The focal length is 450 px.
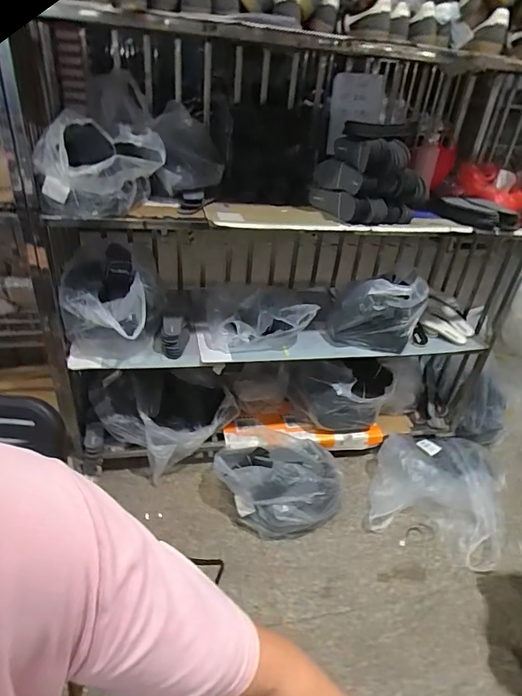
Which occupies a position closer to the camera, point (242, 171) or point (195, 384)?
point (242, 171)

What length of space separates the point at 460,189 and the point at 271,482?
123.0 cm

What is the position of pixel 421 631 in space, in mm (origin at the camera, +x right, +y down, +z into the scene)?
(470, 832, 1311)

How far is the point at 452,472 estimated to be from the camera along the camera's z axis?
1.75 metres

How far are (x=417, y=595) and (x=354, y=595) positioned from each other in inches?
7.93

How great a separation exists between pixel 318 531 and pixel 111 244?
1.19 meters

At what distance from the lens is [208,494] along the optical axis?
1.62 m

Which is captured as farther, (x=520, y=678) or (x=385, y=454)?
(x=385, y=454)

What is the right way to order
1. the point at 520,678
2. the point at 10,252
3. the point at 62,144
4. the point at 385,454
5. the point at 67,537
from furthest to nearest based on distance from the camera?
the point at 385,454 → the point at 10,252 → the point at 520,678 → the point at 62,144 → the point at 67,537

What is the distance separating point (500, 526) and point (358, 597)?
594 mm

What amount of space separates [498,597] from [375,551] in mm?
390

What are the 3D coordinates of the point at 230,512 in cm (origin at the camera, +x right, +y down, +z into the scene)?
(-10.7, 57.3, 155.9)

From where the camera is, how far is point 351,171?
1255 millimetres

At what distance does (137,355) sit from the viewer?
136.8 cm

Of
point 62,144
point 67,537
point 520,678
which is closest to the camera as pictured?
point 67,537

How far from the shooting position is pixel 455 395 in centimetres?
188.4

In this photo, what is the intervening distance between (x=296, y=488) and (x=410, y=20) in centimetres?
138.9

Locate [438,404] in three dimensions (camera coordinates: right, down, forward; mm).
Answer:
(760, 242, 1910)

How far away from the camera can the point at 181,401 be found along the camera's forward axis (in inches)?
70.00

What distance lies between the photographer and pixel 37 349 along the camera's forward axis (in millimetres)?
1363

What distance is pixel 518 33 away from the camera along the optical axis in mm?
1183

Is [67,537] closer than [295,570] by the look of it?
Yes

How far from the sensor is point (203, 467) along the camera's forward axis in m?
1.70
